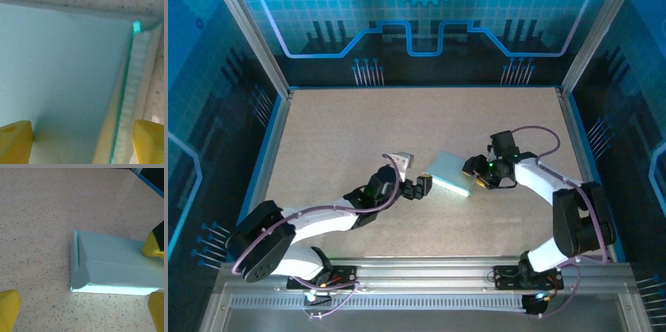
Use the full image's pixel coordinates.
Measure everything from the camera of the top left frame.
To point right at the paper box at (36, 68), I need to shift 2.5 cm left and 2.3 cm up.
